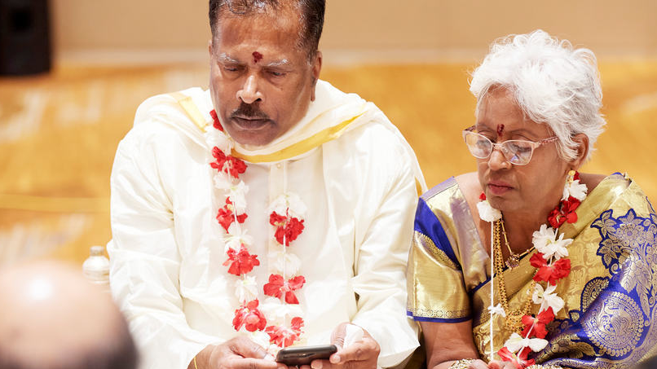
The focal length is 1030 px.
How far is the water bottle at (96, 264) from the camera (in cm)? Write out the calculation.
Edges: (98, 245), (98, 285)
Real span ≈ 16.0 cm
Span in pixels = 285 - 245 = 40 px
Distance from the camera = focal length · real span / span in pixels = 1030 · 16.0 / 40 = 412.0 cm
